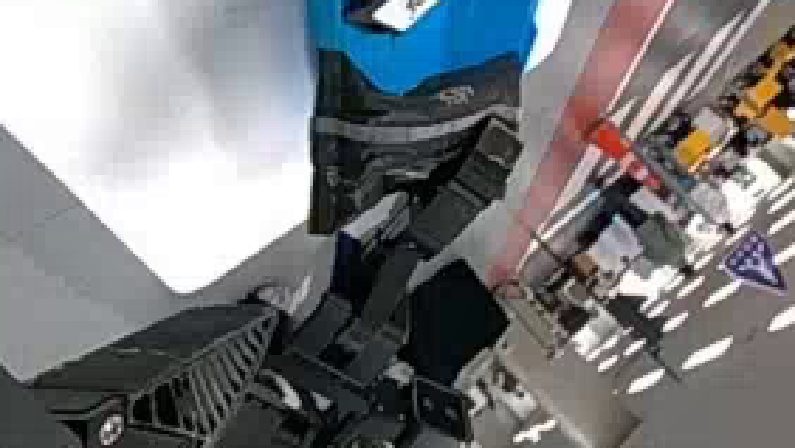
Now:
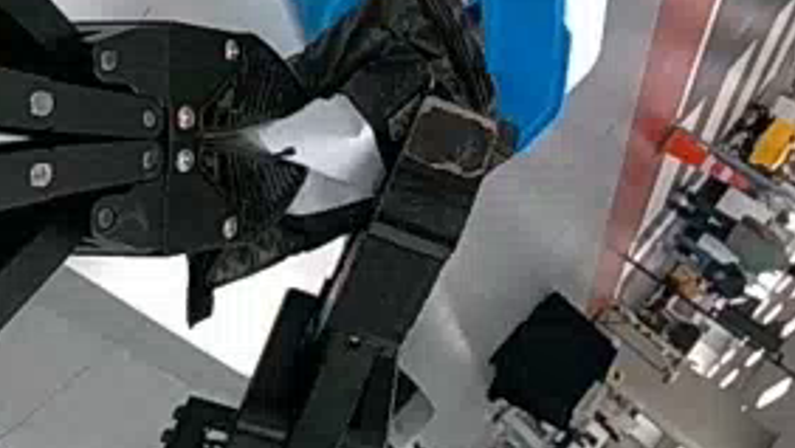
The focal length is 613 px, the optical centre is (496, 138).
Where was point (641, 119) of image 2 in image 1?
[574, 107]
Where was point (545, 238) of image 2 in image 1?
hidden
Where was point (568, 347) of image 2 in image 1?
[464, 313]
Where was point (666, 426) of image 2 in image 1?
[542, 400]
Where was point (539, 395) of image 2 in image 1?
[429, 354]
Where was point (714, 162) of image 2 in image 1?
[633, 159]
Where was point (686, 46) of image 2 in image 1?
[629, 45]
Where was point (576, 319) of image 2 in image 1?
[477, 288]
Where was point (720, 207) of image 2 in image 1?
[633, 200]
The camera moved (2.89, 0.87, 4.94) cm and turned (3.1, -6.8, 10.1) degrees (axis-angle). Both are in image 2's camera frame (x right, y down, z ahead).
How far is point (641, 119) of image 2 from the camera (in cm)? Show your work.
In image 1: (574, 107)
Lens distortion: small
Without the rotation = (574, 107) rotated by (-3.1, 6.8, -10.1) degrees = (645, 120)
Parallax in x = 645 - 641 = 4 px, too small to triangulate
Depth by eye ≈ 411.8 cm
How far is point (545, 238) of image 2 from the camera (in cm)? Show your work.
In image 1: hidden, so can't triangulate
Depth by eye ≈ 391.9 cm
